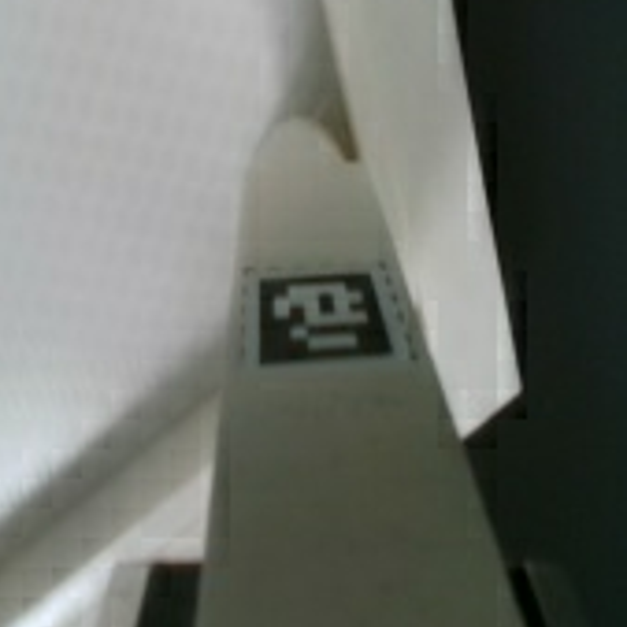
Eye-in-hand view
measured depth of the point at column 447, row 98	14.6 cm
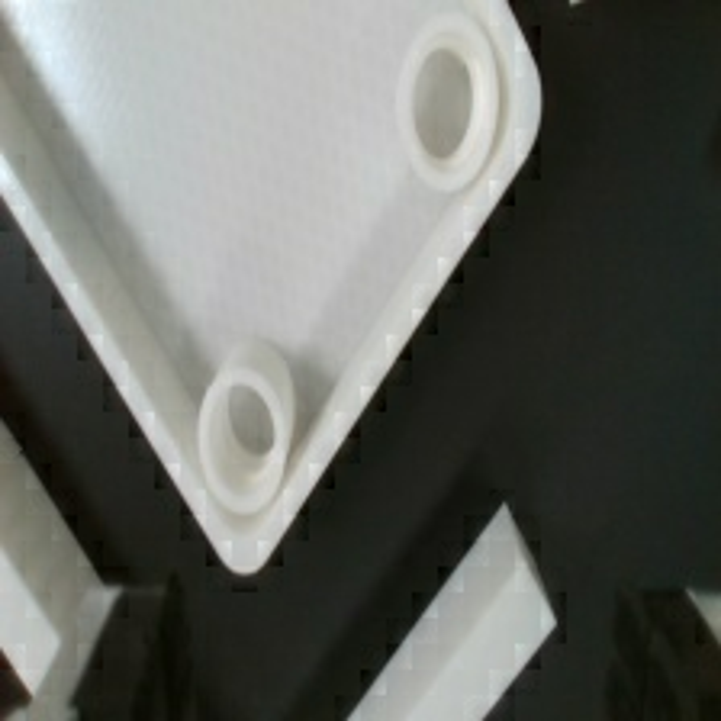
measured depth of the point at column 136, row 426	21.8 cm
